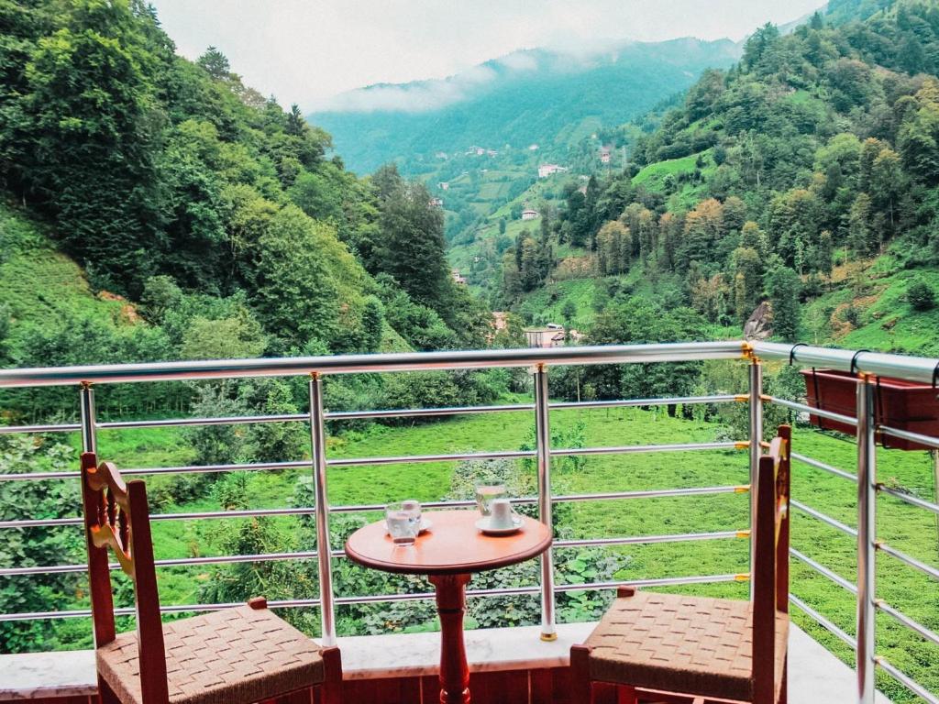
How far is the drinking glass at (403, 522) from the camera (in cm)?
172.4
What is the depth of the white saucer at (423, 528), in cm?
181.5
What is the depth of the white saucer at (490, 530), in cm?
177.8
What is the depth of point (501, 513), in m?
1.790
